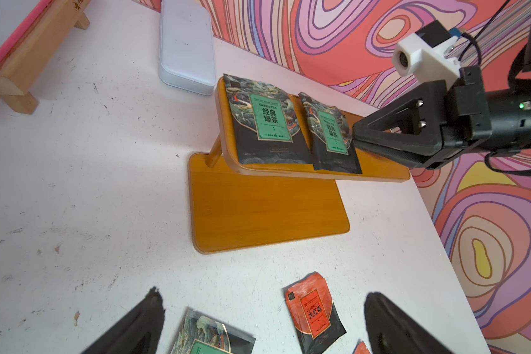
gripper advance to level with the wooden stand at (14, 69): 0.15 meters
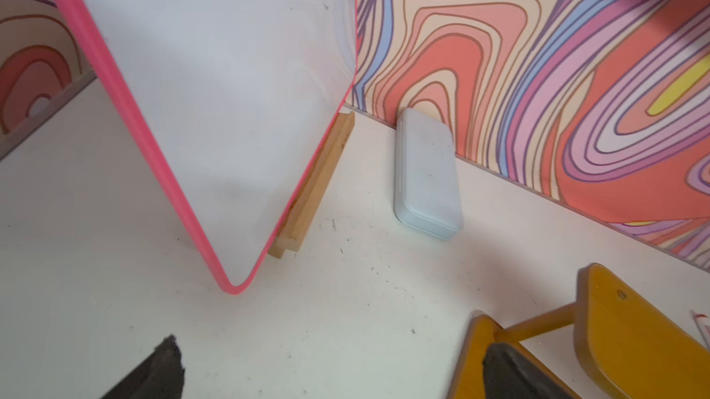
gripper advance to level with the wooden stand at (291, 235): 0.16 meters
